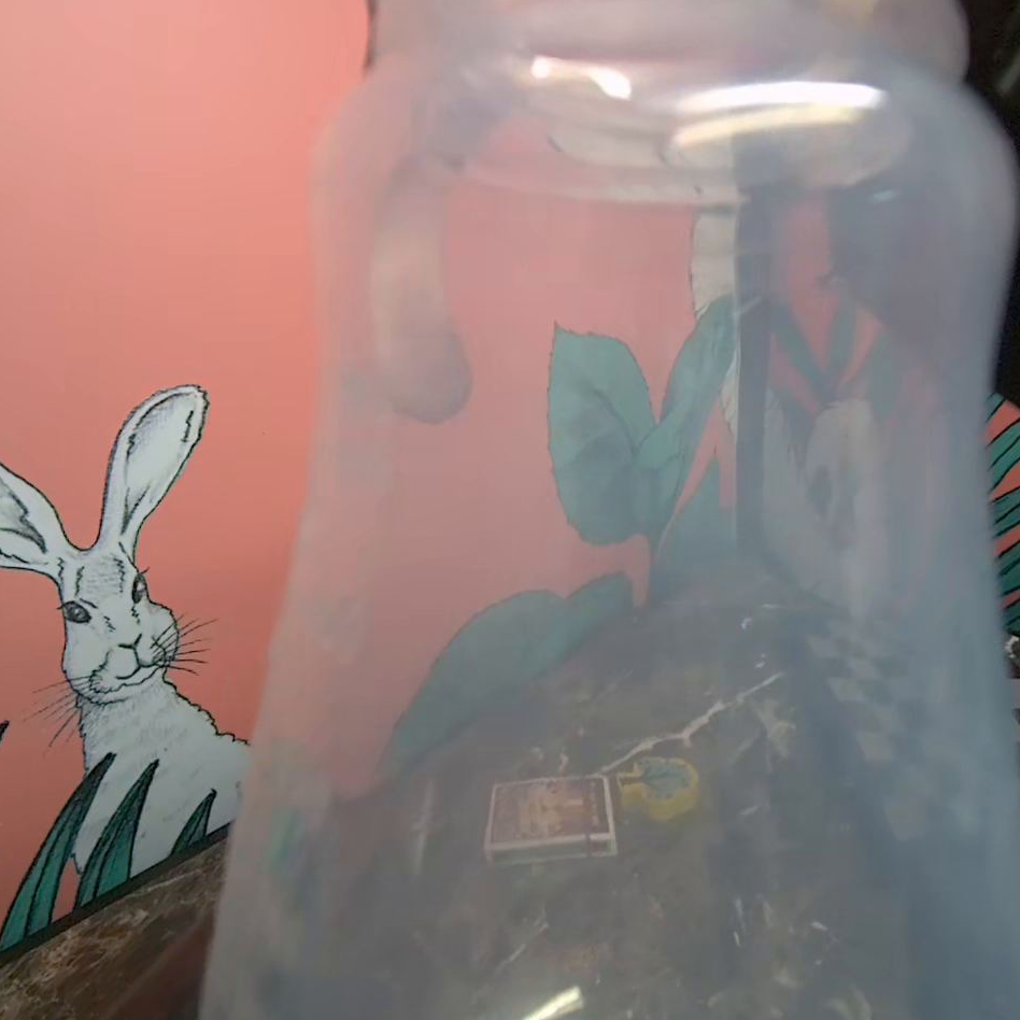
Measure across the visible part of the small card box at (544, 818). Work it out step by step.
Actual span ≈ 1.5 cm
Edge pixels: (486, 823), (612, 813)
Span in pixels = √((612 − 486)² + (823 − 813)²) = 126 px
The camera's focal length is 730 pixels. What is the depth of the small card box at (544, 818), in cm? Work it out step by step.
Depth = focal length × actual span / span in pixels = 730 × 1.5 / 126 = 8.7 cm
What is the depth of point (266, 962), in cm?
7.3
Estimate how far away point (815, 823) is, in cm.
8.1
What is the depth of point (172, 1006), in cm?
7.2
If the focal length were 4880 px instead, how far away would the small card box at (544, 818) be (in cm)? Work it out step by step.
Depth = focal length × actual span / span in pixels = 4880 × 1.5 / 126 = 58.1 cm
